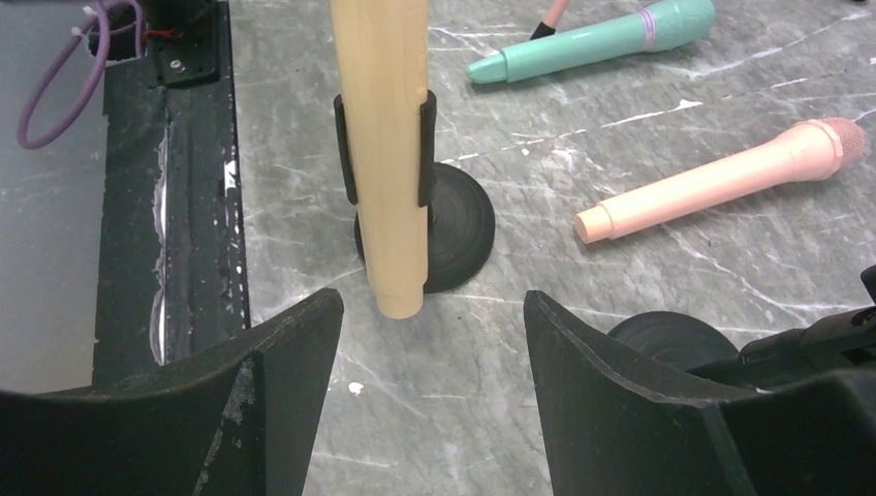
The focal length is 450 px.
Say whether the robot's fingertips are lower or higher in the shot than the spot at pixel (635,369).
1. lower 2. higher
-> 2. higher
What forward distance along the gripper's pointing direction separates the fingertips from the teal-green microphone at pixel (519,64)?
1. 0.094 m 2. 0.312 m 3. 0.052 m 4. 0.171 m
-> 2. 0.312 m
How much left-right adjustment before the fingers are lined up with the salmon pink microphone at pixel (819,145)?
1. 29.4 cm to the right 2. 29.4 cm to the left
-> 1. 29.4 cm to the right
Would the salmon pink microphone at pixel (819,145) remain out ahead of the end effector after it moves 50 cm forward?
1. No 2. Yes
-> 1. No
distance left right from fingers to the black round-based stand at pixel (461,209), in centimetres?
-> 1.7 cm to the right
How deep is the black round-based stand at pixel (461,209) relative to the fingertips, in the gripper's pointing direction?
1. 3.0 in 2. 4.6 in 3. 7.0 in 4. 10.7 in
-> 3. 7.0 in
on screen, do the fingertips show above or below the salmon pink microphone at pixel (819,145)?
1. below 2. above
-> 1. below
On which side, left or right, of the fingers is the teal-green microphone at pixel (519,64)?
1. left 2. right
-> 2. right
